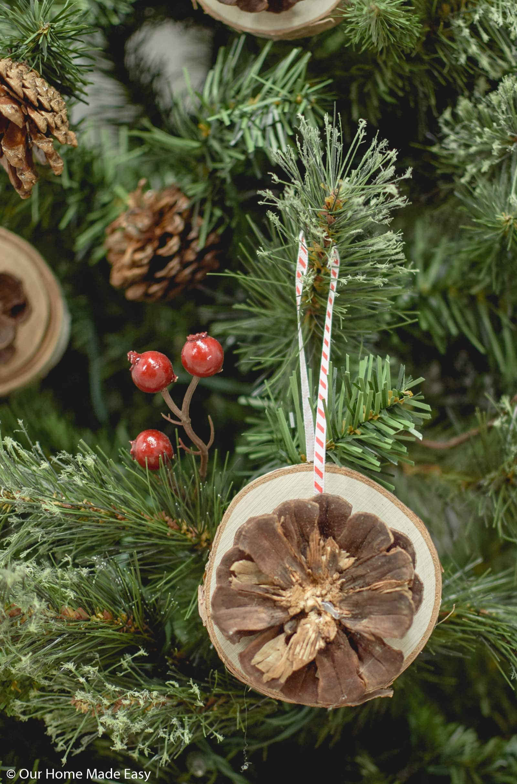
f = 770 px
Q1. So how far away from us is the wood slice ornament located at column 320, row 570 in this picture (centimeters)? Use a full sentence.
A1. From the lens, the wood slice ornament located at column 320, row 570 is about 24.8 cm away.

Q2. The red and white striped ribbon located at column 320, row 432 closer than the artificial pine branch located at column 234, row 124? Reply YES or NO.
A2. YES

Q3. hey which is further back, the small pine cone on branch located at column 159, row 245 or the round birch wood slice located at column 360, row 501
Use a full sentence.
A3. Between the small pine cone on branch located at column 159, row 245 and the round birch wood slice located at column 360, row 501, the greater distance from the camera belongs to the small pine cone on branch.

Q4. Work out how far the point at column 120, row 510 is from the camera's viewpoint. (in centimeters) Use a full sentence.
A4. The point at column 120, row 510 is at a depth of 27.0 cm.

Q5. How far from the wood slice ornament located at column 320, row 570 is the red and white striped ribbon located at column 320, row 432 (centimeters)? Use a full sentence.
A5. The distance separating the red and white striped ribbon located at column 320, row 432 and the wood slice ornament located at column 320, row 570 is roughly 4.5 cm.

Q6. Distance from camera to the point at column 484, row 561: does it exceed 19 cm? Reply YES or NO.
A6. YES

